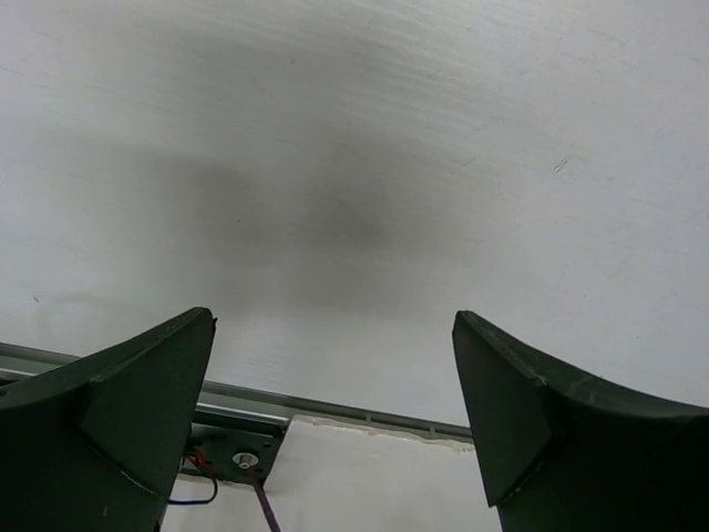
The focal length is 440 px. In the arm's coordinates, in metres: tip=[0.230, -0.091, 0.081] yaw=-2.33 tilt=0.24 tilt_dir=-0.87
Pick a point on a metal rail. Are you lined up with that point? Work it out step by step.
Metal rail: at (332, 408)
Going straight down, the gripper lands at: (331, 214)
Gap right in the picture ≈ -0.004 m
Gap up in the picture ≈ -0.162 m
Picture right, in the arm's axes = (cos(yaw), sin(yaw)) = (cos(-2.33), sin(-2.33)) = (-0.688, -0.725)
Picture up, in the arm's axes = (-sin(yaw), cos(yaw)) = (0.725, -0.688)
Move = gap right · picture right + gap up · picture up = -0.004 · (-0.688, -0.725) + (-0.162) · (0.725, -0.688) = (-0.115, 0.114) m
Target = tip + move = (0.230, -0.091) + (-0.115, 0.114) = (0.115, 0.023) m
Length of the move = √((-0.115)² + 0.114²) = 0.162 m
Lined up (within 0.02 m)? 0.162 ≥ 0.02, so no
